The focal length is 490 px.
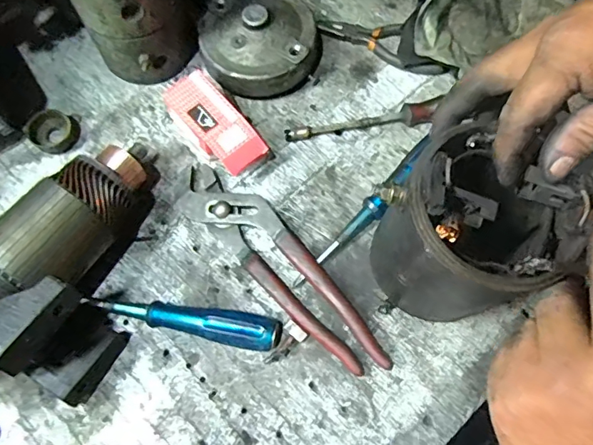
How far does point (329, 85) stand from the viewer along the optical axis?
48.7 cm

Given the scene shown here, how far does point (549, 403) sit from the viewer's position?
0.829 ft

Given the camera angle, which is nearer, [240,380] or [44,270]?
[44,270]

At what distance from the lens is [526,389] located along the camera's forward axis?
26.2cm

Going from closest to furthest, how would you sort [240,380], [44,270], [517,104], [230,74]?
[517,104]
[44,270]
[240,380]
[230,74]

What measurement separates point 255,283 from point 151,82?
0.222 meters

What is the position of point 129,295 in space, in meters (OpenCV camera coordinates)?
(-0.142, 0.063, 0.417)

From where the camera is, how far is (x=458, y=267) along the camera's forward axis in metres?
0.288

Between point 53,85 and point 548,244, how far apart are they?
1.496 ft

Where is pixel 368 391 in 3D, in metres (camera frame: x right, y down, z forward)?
(0.058, 0.138, 0.399)

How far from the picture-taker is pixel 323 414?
394 mm

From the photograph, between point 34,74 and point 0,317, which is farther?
point 34,74

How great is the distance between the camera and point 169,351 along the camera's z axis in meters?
0.405

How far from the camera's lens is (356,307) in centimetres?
41.9

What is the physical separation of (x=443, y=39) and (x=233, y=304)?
0.331 meters

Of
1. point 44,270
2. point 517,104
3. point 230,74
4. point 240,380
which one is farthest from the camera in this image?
point 230,74

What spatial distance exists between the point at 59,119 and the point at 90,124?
0.088 feet

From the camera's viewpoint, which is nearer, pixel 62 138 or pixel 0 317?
pixel 0 317

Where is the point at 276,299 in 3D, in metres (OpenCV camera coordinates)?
(-0.017, 0.064, 0.410)

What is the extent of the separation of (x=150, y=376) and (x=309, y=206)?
0.198 m

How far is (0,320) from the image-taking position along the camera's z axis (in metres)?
0.288

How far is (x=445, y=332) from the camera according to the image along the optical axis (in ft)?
1.364

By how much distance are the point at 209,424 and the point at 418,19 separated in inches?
16.24
